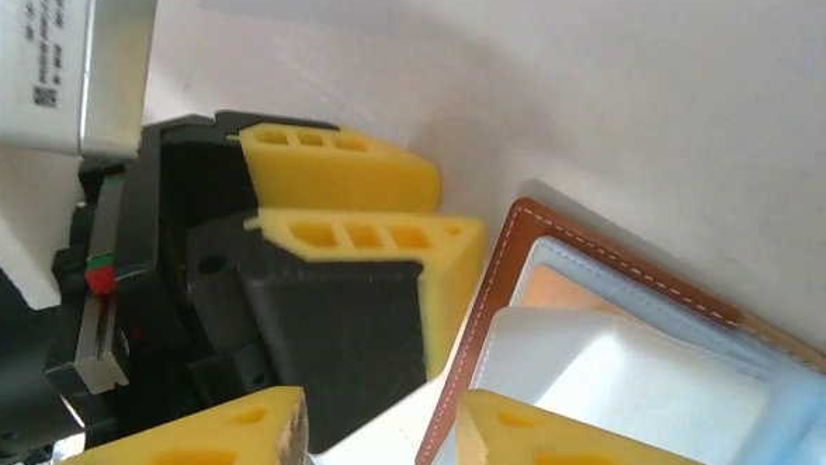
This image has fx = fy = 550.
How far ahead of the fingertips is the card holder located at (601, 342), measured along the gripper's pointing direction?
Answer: About 39 millimeters
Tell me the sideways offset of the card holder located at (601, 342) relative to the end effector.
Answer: 55 millimeters right
